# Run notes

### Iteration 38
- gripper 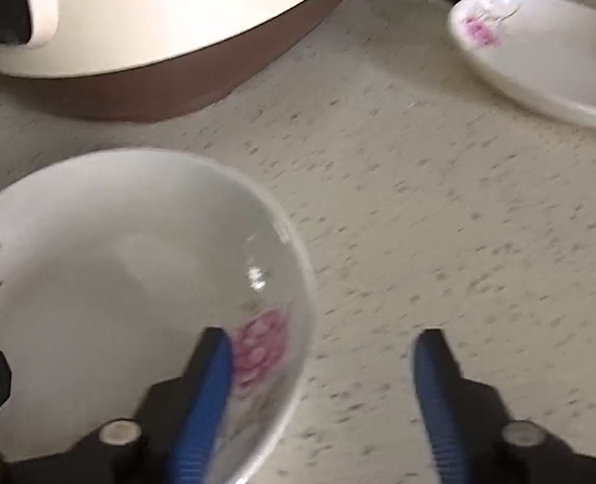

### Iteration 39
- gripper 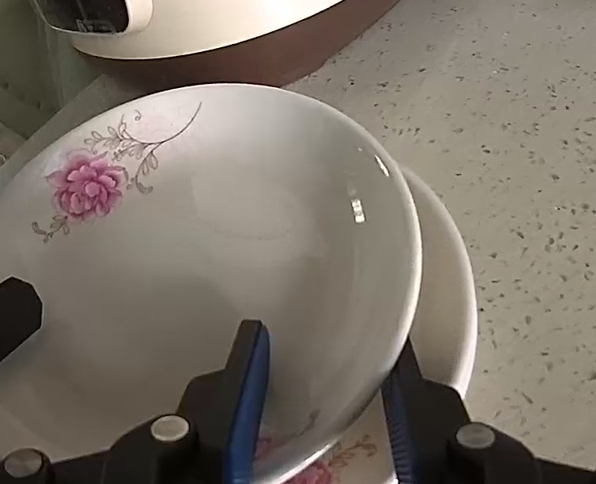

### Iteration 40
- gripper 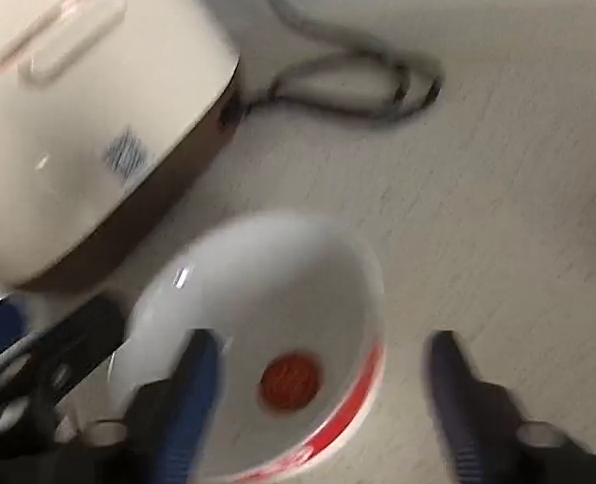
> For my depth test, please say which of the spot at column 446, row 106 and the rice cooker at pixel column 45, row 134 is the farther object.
the spot at column 446, row 106
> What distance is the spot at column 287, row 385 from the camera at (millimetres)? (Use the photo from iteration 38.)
121 millimetres
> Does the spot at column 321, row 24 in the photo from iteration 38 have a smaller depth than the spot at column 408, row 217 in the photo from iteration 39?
nope
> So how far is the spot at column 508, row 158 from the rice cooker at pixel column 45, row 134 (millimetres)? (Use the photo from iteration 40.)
274 millimetres
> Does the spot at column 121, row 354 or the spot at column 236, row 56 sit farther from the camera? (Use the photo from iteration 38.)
the spot at column 236, row 56
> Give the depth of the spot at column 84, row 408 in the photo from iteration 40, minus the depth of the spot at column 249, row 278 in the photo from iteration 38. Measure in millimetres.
122 millimetres
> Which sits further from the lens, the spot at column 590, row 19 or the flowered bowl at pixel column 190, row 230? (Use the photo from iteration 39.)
the spot at column 590, row 19
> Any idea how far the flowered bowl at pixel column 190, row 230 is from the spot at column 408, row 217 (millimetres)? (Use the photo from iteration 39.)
83 millimetres
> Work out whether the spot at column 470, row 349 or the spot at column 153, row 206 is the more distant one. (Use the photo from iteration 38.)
the spot at column 153, row 206
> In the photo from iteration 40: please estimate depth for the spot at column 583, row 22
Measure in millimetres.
245 millimetres
